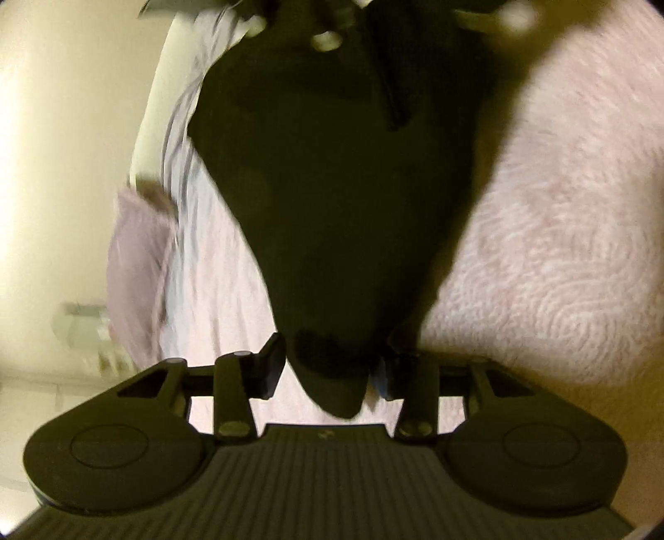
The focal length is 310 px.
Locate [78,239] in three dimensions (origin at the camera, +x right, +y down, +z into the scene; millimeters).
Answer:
(-1275, -161, 1164)

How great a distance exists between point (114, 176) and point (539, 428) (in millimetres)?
1602

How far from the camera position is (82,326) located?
1.359 metres

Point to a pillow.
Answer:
(136, 266)

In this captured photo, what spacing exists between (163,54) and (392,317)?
1468 millimetres

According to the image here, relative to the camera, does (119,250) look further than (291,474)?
Yes

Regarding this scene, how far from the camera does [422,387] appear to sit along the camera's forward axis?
7.8 cm

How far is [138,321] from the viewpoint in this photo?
96.3 cm

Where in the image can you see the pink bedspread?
(560, 207)

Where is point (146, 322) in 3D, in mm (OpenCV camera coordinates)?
(-671, 189, 969)

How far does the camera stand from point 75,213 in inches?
43.39

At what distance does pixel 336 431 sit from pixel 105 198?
1592 millimetres

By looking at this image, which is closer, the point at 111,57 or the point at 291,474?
the point at 291,474

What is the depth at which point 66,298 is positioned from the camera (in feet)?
4.068

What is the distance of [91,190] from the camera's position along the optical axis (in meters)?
1.102

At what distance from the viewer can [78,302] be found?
1.290 metres

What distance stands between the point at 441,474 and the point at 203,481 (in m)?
0.047

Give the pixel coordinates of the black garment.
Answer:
(332,187)

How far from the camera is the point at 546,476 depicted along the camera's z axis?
39 mm
